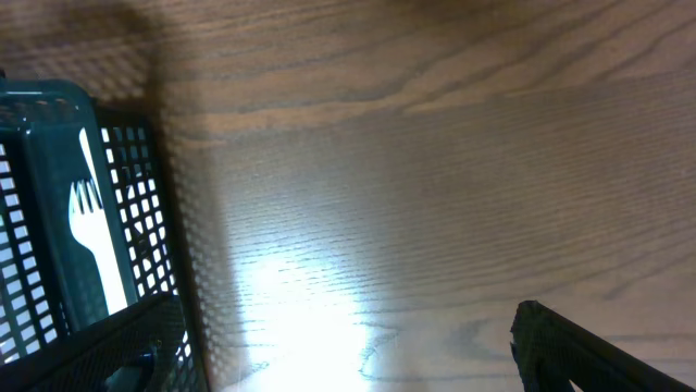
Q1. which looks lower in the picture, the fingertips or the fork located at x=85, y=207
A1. The fingertips.

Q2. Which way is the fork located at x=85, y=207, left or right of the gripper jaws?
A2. Left.

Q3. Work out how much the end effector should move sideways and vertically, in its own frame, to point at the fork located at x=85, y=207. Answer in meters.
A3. Left by 0.200 m / down by 0.049 m.

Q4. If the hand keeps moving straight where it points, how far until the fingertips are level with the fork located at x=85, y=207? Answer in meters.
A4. Approx. 0.167 m.

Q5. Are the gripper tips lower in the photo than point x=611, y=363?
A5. No.

